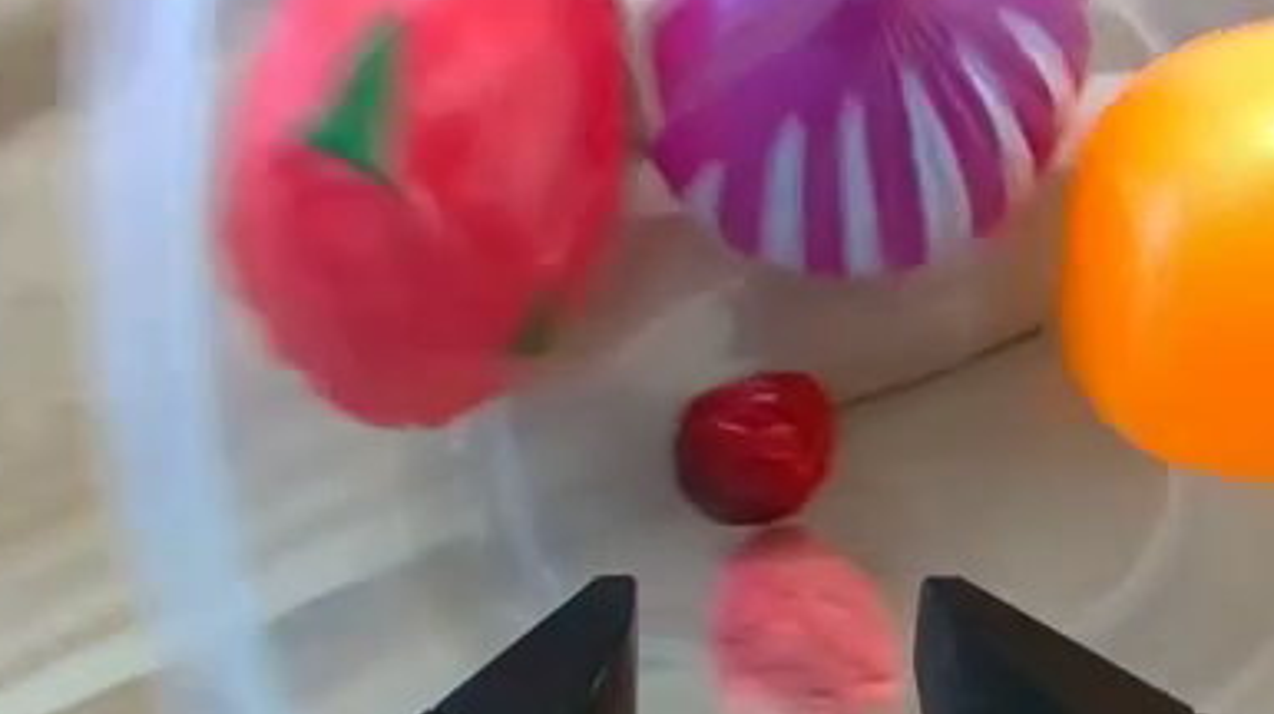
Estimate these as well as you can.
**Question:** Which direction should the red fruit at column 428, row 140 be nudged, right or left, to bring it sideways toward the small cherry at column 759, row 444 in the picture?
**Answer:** right

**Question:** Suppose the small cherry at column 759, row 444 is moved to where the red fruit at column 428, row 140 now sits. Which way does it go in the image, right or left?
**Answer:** left

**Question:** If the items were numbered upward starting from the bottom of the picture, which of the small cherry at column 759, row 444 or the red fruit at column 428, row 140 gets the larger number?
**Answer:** the red fruit

